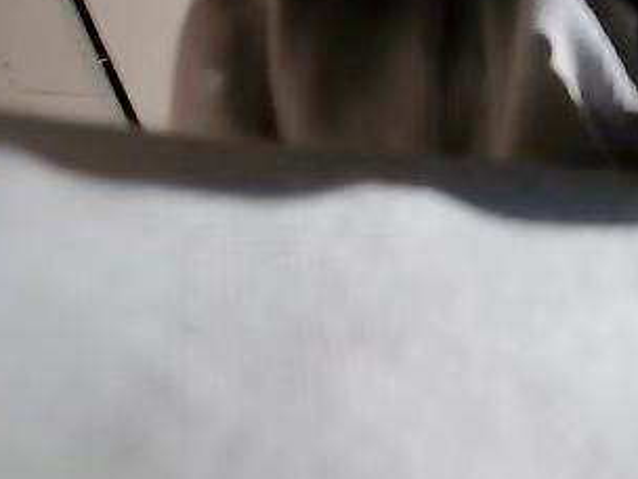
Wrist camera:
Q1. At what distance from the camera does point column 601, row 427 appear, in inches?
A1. About 2.4 in

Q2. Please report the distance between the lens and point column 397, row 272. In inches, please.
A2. About 2.6 in

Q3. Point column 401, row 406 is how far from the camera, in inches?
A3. About 2.4 in

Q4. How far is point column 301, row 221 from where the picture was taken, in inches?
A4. About 2.7 in

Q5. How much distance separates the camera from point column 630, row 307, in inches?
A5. About 2.6 in

